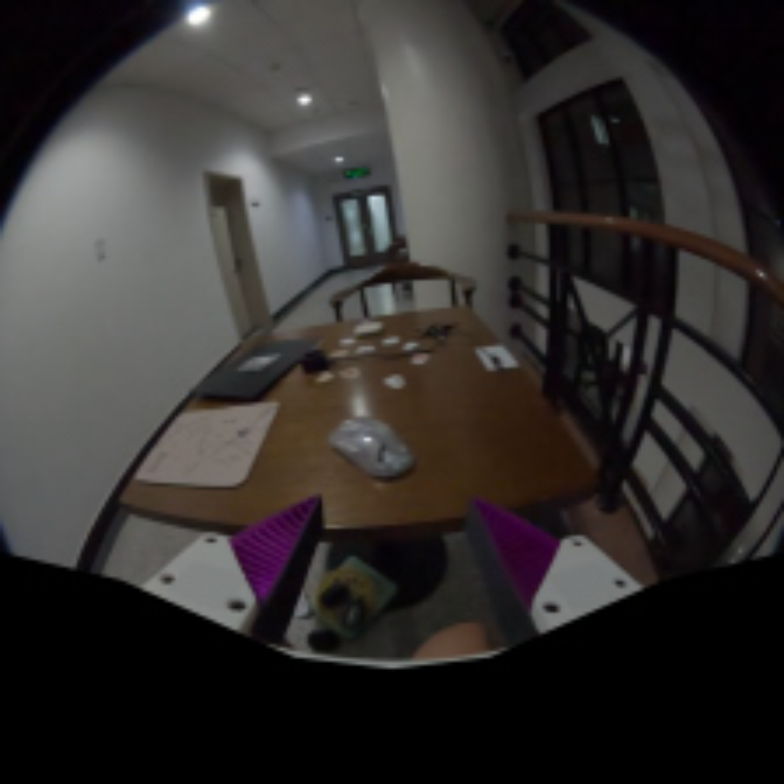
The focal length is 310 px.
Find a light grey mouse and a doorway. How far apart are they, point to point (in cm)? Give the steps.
Light grey mouse: pixel (376, 449), depth ~ 35.9 cm
Doorway: pixel (365, 222), depth ~ 620.8 cm
Gap across the image ~ 394.7 cm
Depth gap = 620.8 - 35.9 = 584.9 cm
Straight-line distance = sqrt(gap across the image**2 + depth gap**2) = sqrt(394.7**2 + 584.9**2) = 705.6 cm
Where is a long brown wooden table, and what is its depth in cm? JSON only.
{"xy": [474, 439], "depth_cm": 38.8}
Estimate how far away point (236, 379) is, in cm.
63.0
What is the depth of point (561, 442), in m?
0.35
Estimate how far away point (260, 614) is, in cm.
6.4
